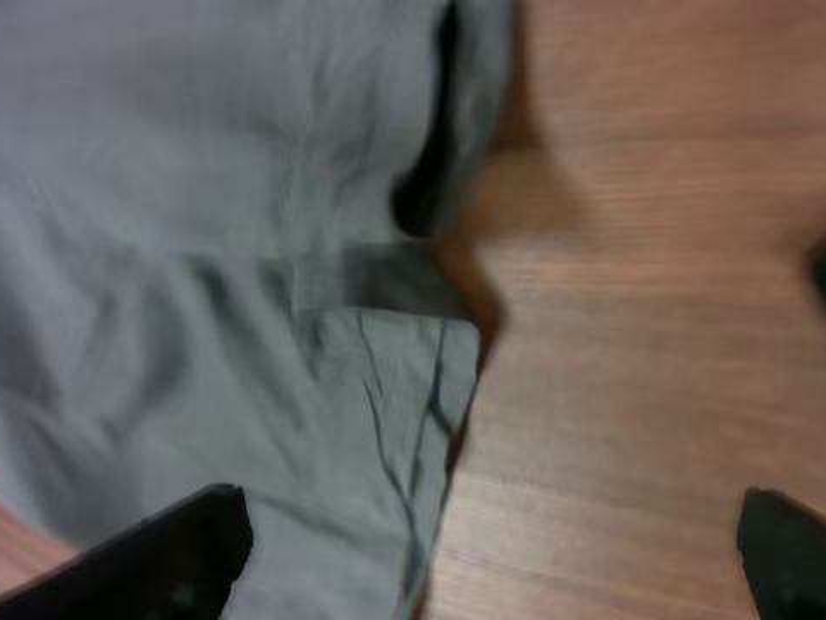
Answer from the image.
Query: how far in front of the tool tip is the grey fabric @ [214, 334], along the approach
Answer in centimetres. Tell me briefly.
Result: 19.2 cm along the approach axis.
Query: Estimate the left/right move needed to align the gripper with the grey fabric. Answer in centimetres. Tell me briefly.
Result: For the grey fabric: 15.1 cm to the left.
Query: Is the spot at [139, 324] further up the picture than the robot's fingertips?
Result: Yes.
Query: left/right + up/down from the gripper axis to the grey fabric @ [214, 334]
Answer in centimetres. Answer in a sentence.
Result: The gripper should go 15.1 cm to the left and 6.6 cm down.
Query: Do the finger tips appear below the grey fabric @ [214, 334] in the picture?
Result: Yes.
